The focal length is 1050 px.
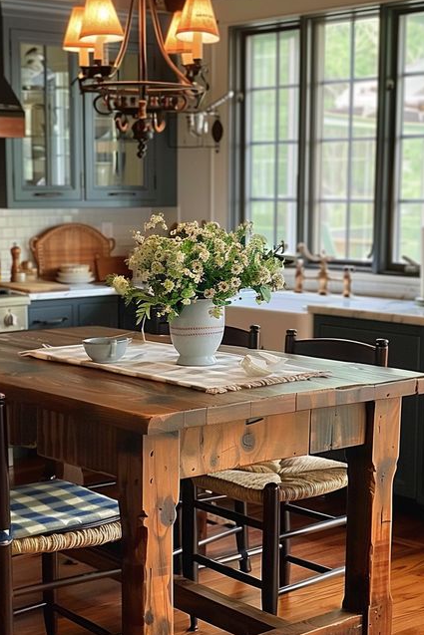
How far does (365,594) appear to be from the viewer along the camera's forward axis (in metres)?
3.40

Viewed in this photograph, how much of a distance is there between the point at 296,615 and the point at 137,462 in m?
1.40

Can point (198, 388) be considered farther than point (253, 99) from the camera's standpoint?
No

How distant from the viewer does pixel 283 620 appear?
3.29 m

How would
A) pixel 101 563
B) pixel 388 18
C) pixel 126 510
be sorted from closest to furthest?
pixel 126 510, pixel 101 563, pixel 388 18

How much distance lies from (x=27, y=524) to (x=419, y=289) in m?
3.19

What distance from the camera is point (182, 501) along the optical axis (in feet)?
12.5

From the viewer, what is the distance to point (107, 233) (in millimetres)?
6885

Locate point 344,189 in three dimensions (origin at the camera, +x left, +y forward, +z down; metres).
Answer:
(-0.78, 6.16, -0.75)

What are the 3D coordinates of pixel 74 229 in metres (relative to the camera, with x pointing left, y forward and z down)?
(0.88, 6.69, -0.56)

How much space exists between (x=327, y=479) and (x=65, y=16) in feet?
11.8

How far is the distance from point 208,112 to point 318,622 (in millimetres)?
3774

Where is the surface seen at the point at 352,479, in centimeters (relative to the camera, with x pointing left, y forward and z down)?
(-46, 342, 53)

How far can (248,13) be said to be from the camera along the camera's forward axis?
6.33 metres

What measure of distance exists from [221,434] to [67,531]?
0.56 metres

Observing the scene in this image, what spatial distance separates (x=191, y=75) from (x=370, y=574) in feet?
6.41

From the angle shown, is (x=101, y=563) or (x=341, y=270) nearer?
(x=101, y=563)

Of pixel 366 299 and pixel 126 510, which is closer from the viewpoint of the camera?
pixel 126 510

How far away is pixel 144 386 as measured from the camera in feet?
10.2

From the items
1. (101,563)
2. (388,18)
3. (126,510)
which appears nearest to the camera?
(126,510)

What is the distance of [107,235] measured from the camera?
22.6 ft

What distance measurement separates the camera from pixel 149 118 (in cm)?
428

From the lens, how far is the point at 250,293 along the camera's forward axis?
6.31m
